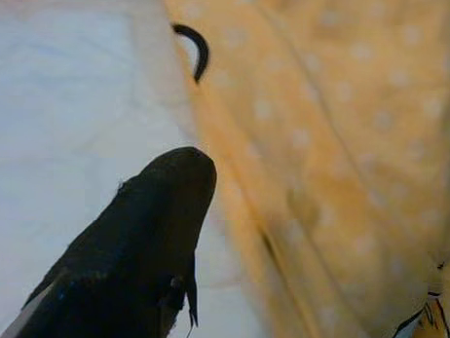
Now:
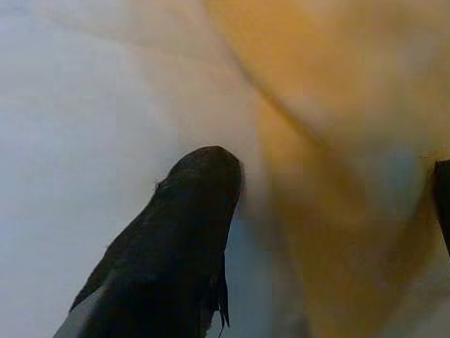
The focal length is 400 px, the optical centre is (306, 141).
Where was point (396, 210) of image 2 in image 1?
[289, 327]
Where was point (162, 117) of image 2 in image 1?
hidden
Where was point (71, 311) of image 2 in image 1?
on the gripper
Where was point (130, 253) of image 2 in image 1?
on the gripper
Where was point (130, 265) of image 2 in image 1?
on the gripper
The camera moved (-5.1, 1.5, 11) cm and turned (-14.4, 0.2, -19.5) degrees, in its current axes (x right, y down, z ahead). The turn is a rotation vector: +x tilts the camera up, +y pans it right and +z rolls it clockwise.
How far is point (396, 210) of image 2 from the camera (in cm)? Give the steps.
Match in image 1: (289, 327)
Lens distortion: small
Without the rotation = (289, 327) rotated by (14.4, -0.2, 19.5) degrees = (249, 202)
Shift in x = 249 - 396 = -147 px
Pixels from centre = 249 - 306 = -57 px
Depth = (focal length * move right - pixels from centre * move ahead) / shift = (400 * (-5.1) - (-57) * 11) / (-147) = (-2040 - (-627)) / (-147) = -1413 / (-147) = 9.6 cm
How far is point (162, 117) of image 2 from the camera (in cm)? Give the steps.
Match in image 1: hidden, so can't triangulate
Estimated depth ≈ 9.8 cm
